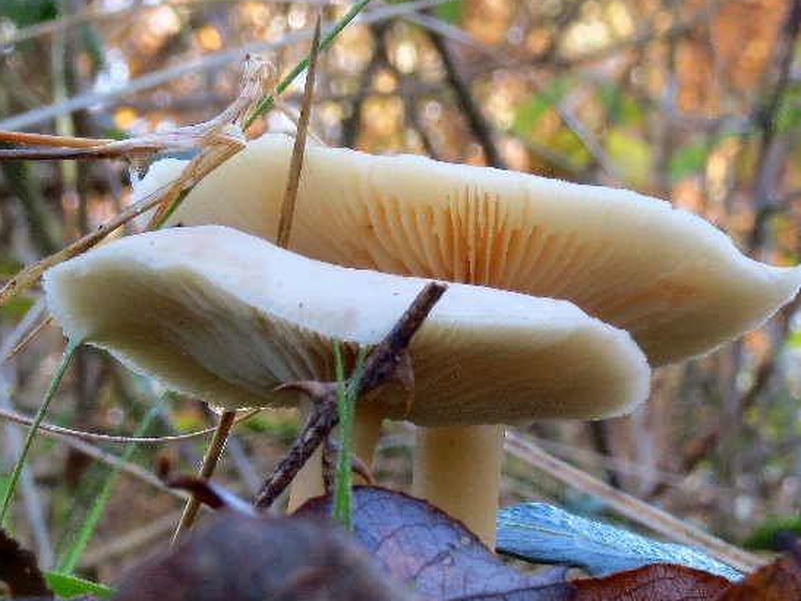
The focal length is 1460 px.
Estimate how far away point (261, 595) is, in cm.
9.5
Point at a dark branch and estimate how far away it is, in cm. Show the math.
Position in the image: (372, 378)
Opposite edges: (255, 504), (445, 285)
Size in pixels = sqrt((445 - 255)^2 + (504 - 285)^2) = 290 px
True size: about 2.6 cm
Depth = focal length * true size / size in pixels = 1460 * 2.6 / 290 = 13.1 cm
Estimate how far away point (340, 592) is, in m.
0.096
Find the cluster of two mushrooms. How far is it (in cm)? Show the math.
Position in the image: (374, 252)
Opposite edges: (46, 282), (772, 311)
Size in pixels = sqrt((772 - 46)^2 + (311 - 282)^2) = 727 px
True size: about 7.5 cm
Depth = focal length * true size / size in pixels = 1460 * 7.5 / 727 = 15.1 cm
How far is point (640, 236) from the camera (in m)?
0.148
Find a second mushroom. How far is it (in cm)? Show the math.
Position in the image: (500, 251)
Opposite edges: (142, 181), (769, 315)
Size in pixels = sqrt((769 - 142)^2 + (315 - 181)^2) = 641 px
True size: about 6.9 cm
Depth = focal length * true size / size in pixels = 1460 * 6.9 / 641 = 15.7 cm
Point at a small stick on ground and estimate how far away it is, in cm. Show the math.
Position in the image: (283, 244)
Opposite edges: (173, 538), (322, 15)
Size in pixels = sqrt((322 - 173)^2 + (538 - 15)^2) = 544 px
True size: about 5.5 cm
Depth = focal length * true size / size in pixels = 1460 * 5.5 / 544 = 14.8 cm
